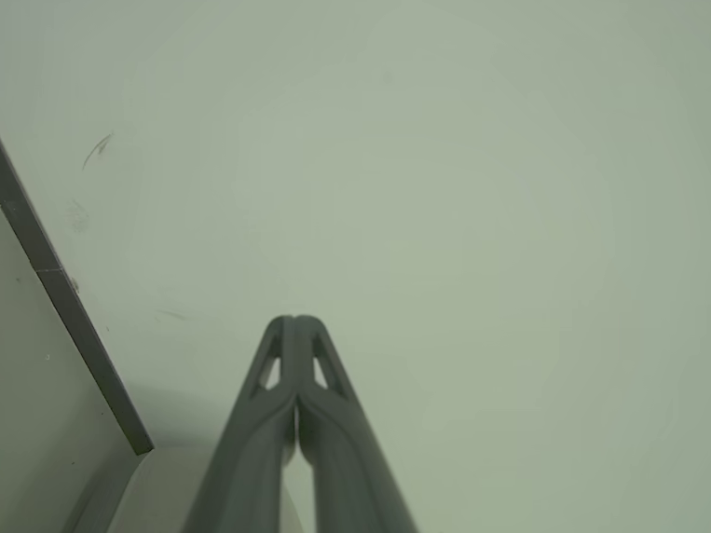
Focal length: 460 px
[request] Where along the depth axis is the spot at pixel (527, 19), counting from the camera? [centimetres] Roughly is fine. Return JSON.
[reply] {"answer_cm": 45}
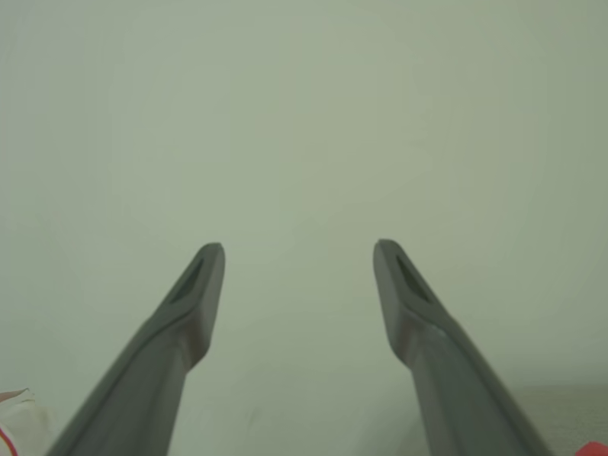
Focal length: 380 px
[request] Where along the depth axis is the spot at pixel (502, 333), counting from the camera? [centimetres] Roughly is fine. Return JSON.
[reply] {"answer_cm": 48}
